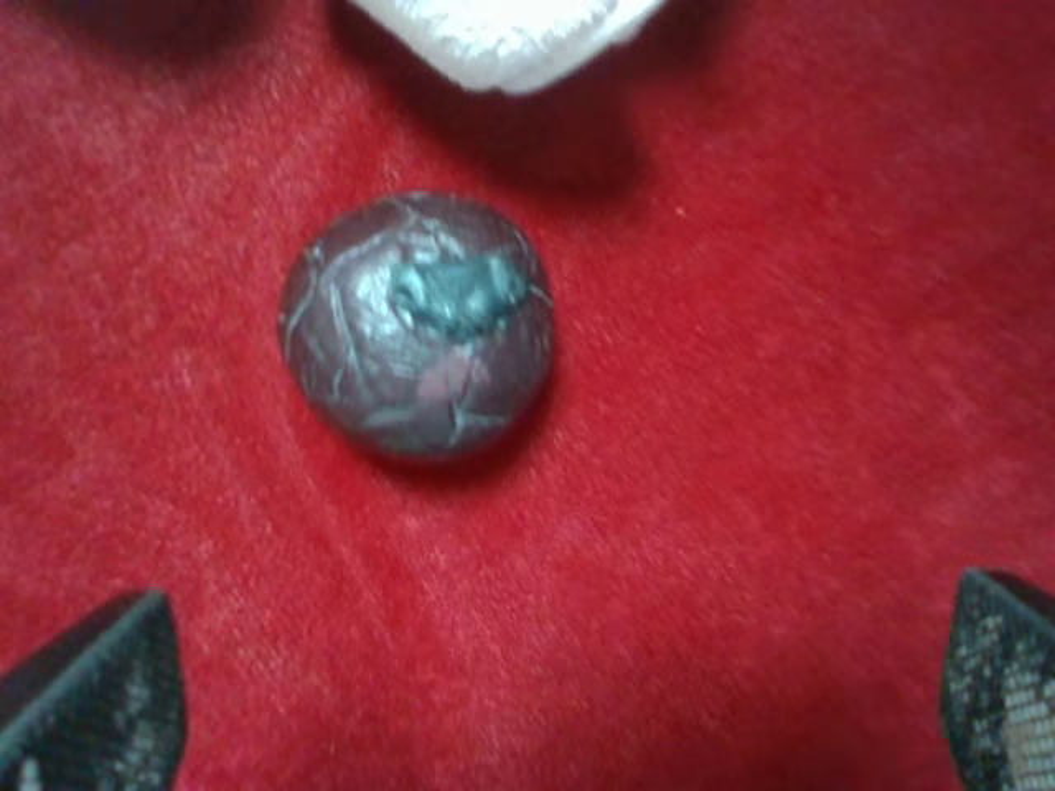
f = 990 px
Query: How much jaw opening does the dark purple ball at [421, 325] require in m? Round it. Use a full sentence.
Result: A grasp on the dark purple ball at [421, 325] requires a jaw opening of about 0.06 meters.
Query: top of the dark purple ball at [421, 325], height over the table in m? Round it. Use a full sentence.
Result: The top of the dark purple ball at [421, 325] is 0.05 meters above the table.
